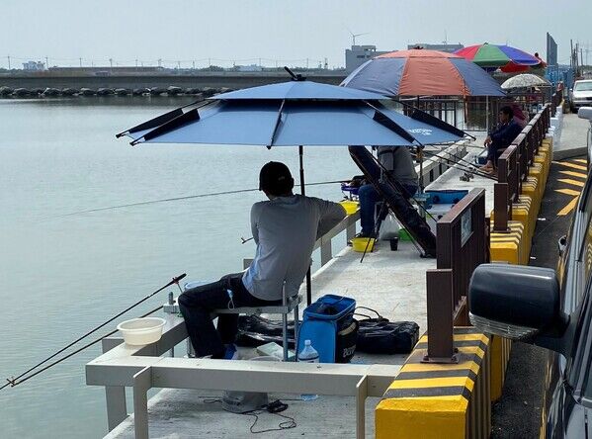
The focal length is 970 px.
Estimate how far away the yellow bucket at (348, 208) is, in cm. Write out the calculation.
Edge pixels: (338, 203), (358, 203)
Real size ≈ 25.7 cm
Size in pixels = 358 - 338 = 20 px
Depth = focal length × real size / size in pixels = 970 × 25.7 / 20 = 1246.5 cm
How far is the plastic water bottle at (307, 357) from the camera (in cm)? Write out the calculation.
Edge pixels: (308, 339), (308, 400)
Real size ≈ 38.8 cm
Size in pixels = 400 - 339 = 61 px
Depth = focal length × real size / size in pixels = 970 × 38.8 / 61 = 617.0 cm
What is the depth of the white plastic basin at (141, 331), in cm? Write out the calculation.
Edge pixels: (116, 328), (166, 322)
Real size ≈ 31.1 cm
Size in pixels = √((166 - 116)² + (328 - 322)²) = 50 px
Depth = focal length × real size / size in pixels = 970 × 31.1 / 50 = 603.3 cm
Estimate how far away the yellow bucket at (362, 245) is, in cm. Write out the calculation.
Edge pixels: (351, 242), (375, 242)
Real size ≈ 29.3 cm
Size in pixels = 375 - 351 = 24 px
Depth = focal length × real size / size in pixels = 970 × 29.3 / 24 = 1184.2 cm
